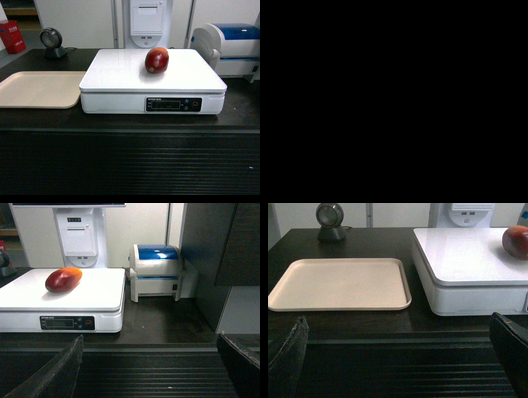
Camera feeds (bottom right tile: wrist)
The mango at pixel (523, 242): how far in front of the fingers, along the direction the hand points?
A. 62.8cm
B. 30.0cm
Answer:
B
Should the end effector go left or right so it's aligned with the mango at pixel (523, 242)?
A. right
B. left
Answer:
A
